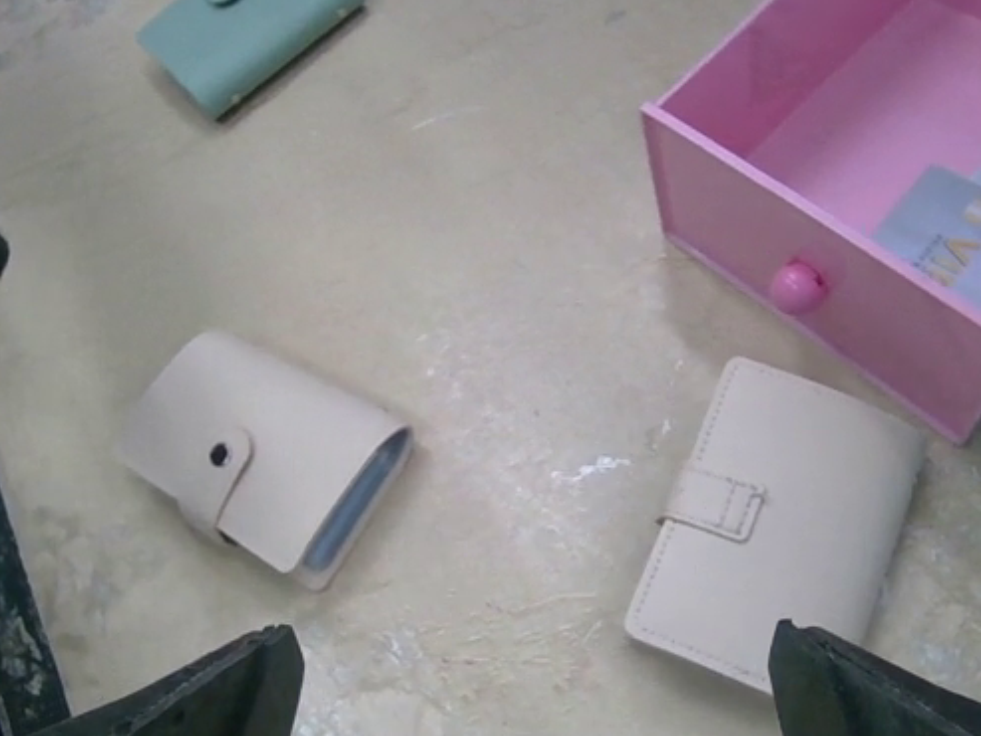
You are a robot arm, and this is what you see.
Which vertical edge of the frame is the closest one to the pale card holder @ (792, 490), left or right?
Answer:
Right
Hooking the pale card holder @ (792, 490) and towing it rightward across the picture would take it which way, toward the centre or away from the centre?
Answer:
Away from the centre
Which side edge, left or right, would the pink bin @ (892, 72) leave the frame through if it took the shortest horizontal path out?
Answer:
Right
